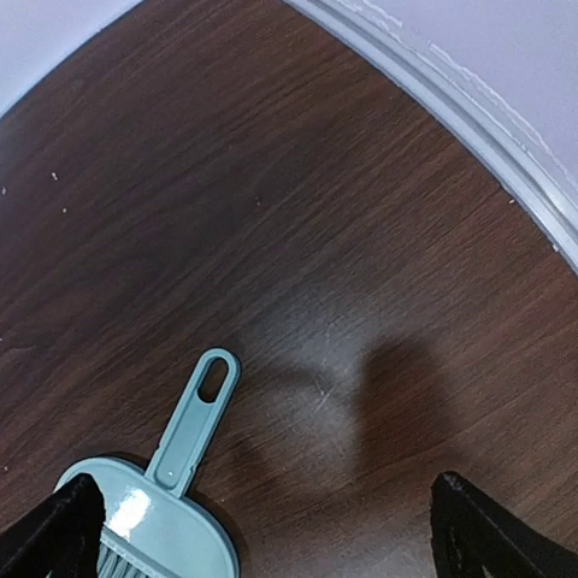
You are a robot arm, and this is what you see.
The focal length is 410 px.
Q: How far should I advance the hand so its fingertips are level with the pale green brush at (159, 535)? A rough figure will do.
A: 52 millimetres
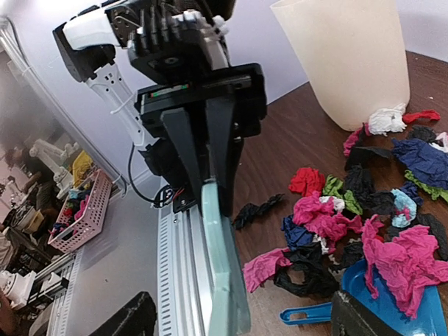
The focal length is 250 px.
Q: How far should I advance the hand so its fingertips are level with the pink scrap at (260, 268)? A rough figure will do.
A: 189 millimetres
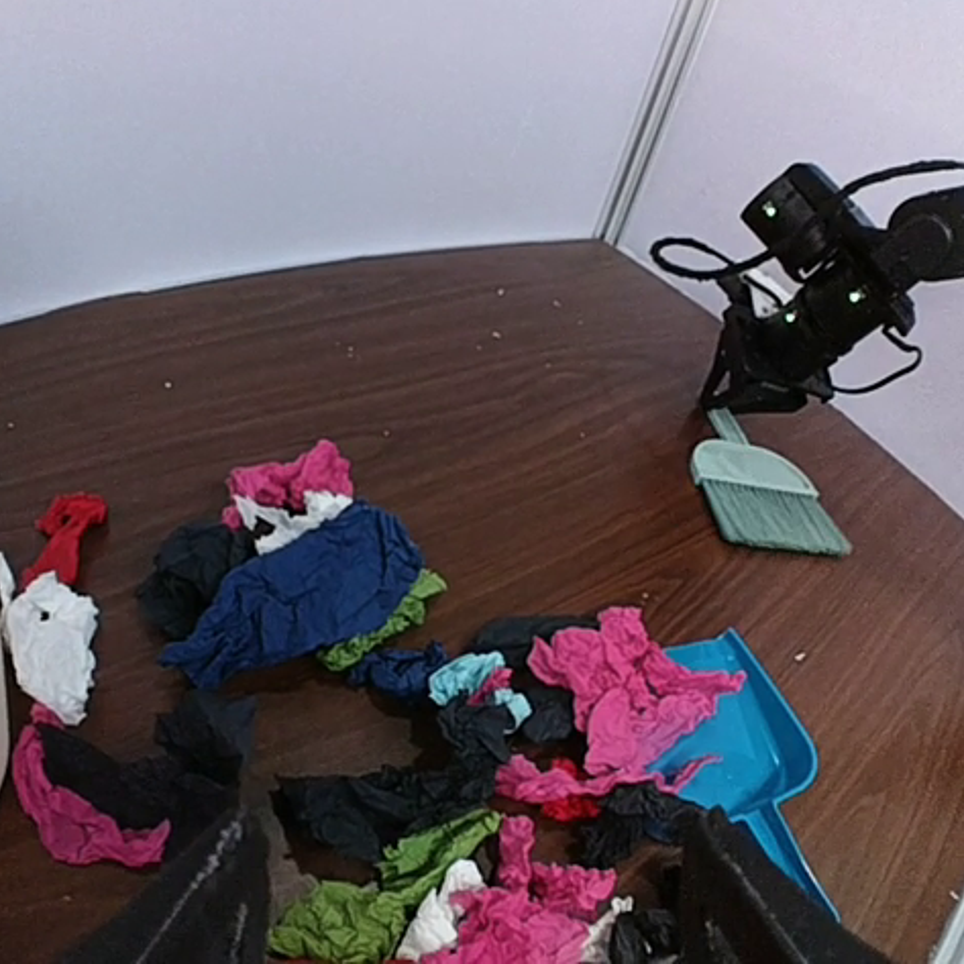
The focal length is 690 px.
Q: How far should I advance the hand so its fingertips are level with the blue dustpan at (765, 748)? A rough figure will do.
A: 186 millimetres
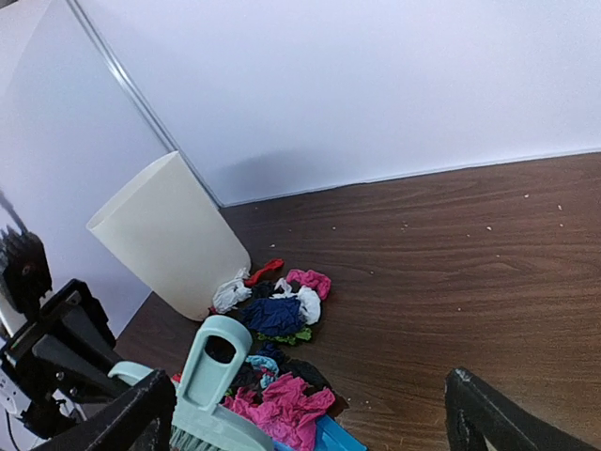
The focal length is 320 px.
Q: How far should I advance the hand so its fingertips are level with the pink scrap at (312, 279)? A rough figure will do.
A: 328 millimetres
